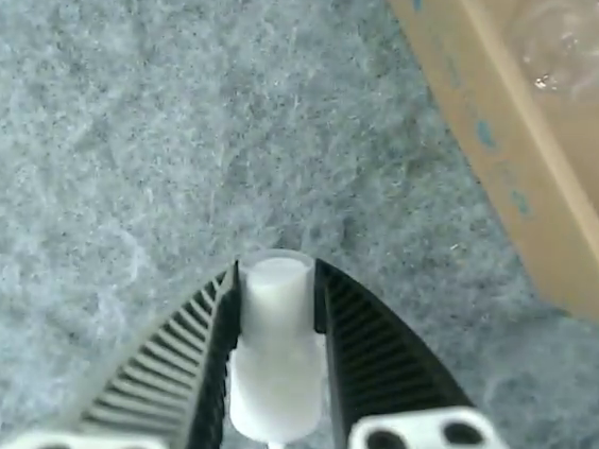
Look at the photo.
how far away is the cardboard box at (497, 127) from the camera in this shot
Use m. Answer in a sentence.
The photo places the cardboard box at (497, 127) at a depth of 0.126 meters.
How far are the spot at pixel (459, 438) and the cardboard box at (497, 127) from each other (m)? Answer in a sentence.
A straight line from the spot at pixel (459, 438) to the cardboard box at (497, 127) would be 0.082 meters long.
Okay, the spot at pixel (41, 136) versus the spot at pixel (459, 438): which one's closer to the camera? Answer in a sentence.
Of the spot at pixel (41, 136) and the spot at pixel (459, 438), the camera is closer to the spot at pixel (459, 438).
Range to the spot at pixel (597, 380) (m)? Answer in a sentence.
The spot at pixel (597, 380) sits 0.156 meters from the camera.
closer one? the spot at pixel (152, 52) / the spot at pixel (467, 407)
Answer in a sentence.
Of the spot at pixel (152, 52) and the spot at pixel (467, 407), nearest the camera position is the spot at pixel (467, 407).
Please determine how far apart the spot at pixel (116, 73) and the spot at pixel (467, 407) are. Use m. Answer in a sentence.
The spot at pixel (116, 73) and the spot at pixel (467, 407) sit about 0.152 meters from each other.
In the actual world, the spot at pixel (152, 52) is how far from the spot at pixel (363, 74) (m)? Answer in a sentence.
The real-world distance between the spot at pixel (152, 52) and the spot at pixel (363, 74) is approximately 0.073 meters.
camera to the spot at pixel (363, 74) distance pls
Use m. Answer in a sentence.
The distance from the camera to the spot at pixel (363, 74) is 0.161 meters.
